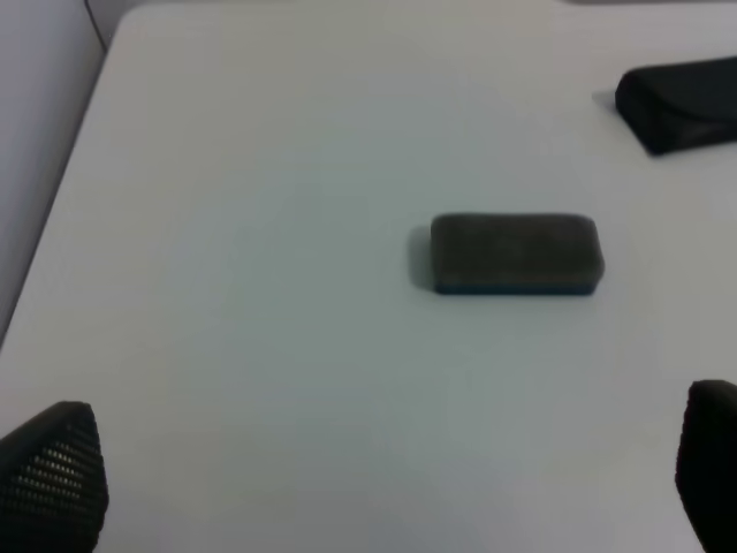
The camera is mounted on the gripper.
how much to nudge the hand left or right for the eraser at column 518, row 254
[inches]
3.8 to the right
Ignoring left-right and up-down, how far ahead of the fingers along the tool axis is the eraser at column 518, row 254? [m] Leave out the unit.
0.329
